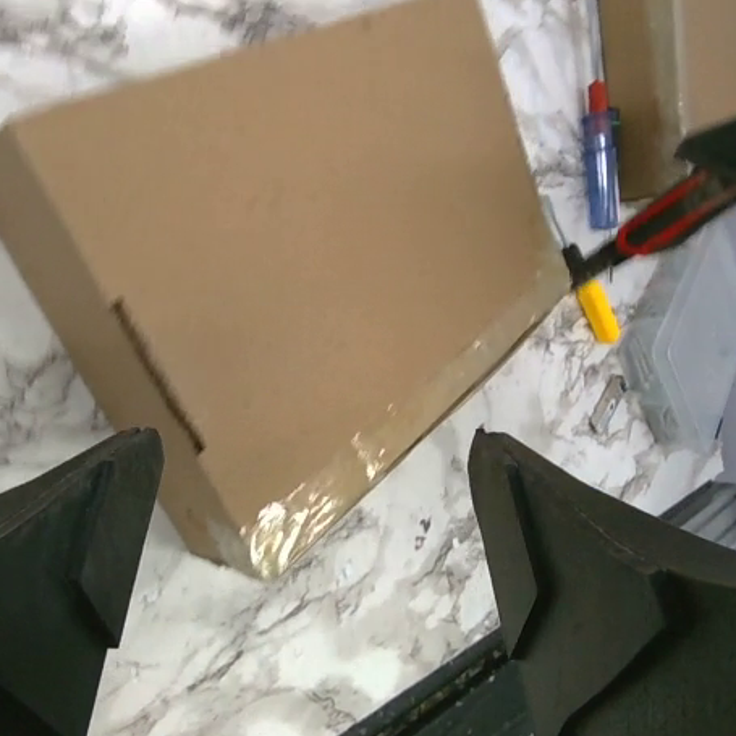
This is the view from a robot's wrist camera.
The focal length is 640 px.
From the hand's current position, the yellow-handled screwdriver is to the right.
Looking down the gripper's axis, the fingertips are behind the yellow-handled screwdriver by 28.7 cm.
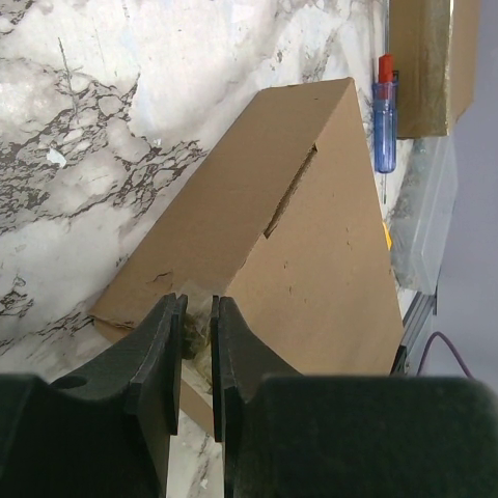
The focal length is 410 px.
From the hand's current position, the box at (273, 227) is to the right.
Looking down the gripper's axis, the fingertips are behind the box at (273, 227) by 4.0 cm.
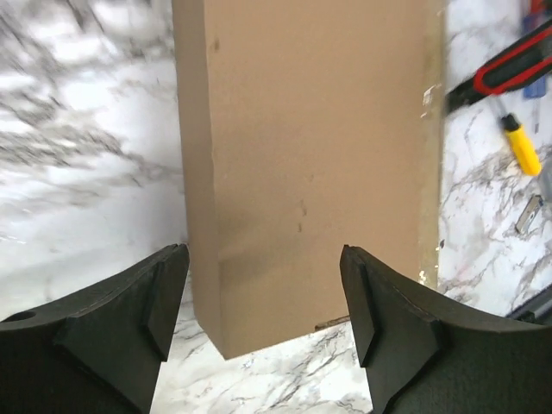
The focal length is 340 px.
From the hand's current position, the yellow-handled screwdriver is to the right.
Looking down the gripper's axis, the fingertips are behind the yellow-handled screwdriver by 23.9 cm.
